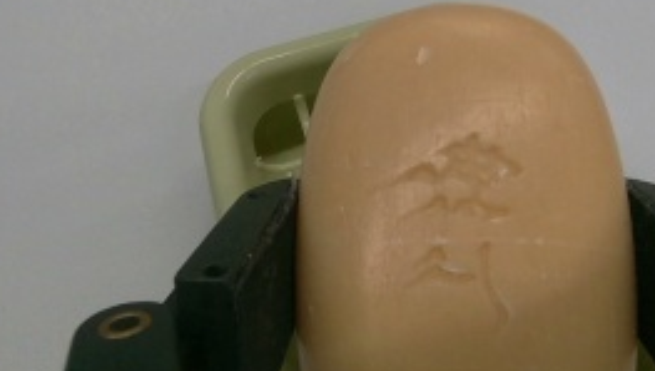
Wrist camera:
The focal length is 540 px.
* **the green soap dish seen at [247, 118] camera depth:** 5.7 in
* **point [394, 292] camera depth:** 3.0 in
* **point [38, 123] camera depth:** 7.3 in
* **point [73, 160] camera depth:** 7.0 in
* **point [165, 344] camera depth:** 2.6 in
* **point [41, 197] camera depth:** 6.8 in
